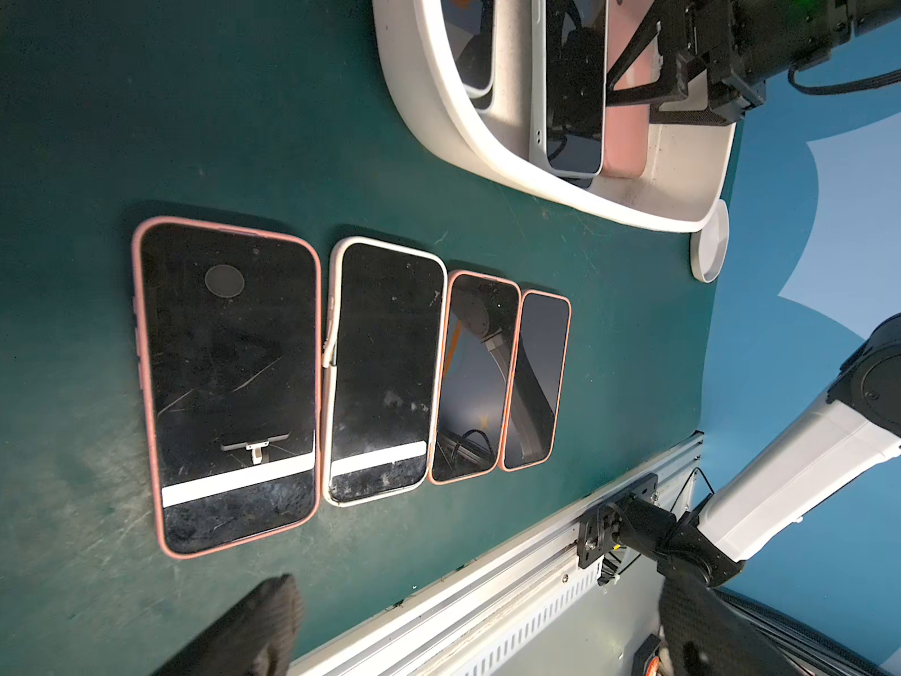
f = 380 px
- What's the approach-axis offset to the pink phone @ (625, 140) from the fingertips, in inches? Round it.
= 14
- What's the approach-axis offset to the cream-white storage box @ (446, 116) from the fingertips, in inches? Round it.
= 5
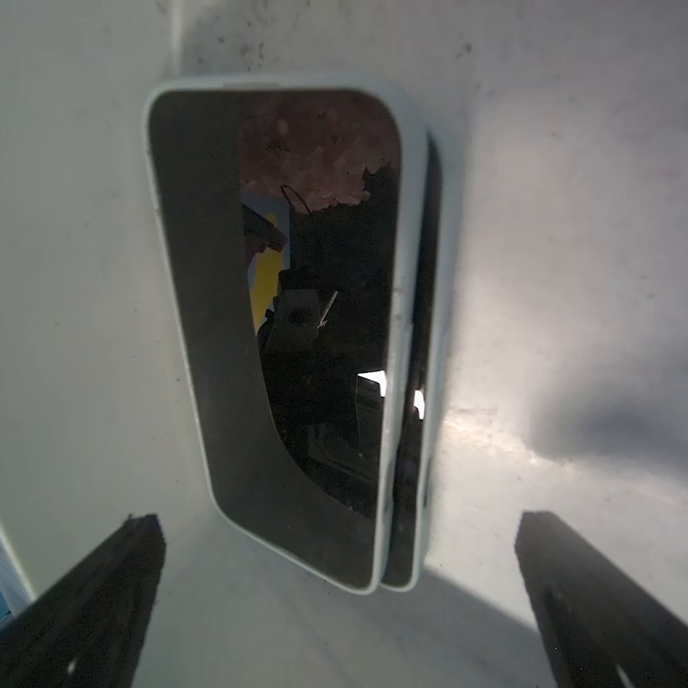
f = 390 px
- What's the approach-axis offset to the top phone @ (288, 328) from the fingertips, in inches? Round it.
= 2
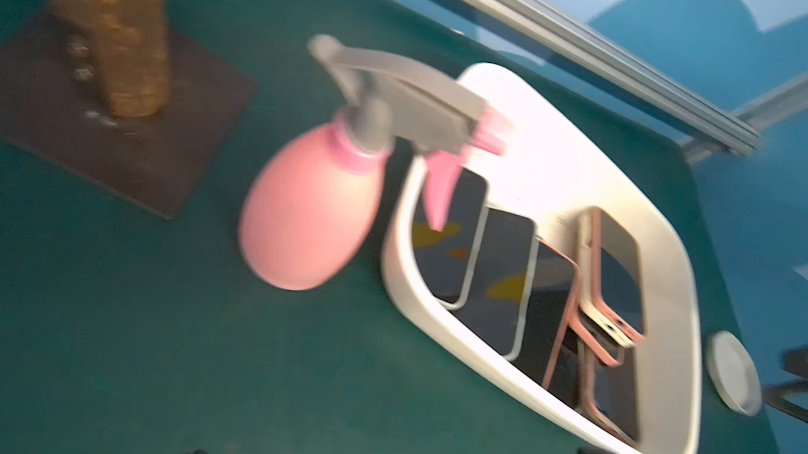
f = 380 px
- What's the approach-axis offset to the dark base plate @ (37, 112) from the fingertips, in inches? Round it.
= 8
